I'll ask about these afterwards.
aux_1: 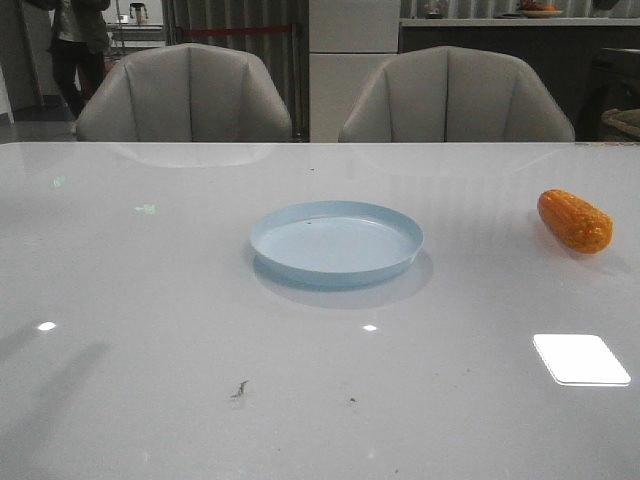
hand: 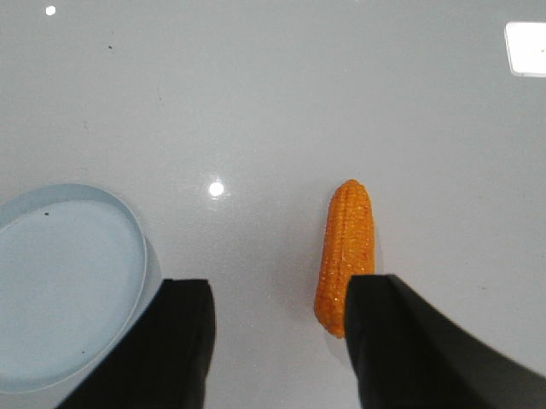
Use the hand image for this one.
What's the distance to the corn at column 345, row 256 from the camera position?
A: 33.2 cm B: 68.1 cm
A
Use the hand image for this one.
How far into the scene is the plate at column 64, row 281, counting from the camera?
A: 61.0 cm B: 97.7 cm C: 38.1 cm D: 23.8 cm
C
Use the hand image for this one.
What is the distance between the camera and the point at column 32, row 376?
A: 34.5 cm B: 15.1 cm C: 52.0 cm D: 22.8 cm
A
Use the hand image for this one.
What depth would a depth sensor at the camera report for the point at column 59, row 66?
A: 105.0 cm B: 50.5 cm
B
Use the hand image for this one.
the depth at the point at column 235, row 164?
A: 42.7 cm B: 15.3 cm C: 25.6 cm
A
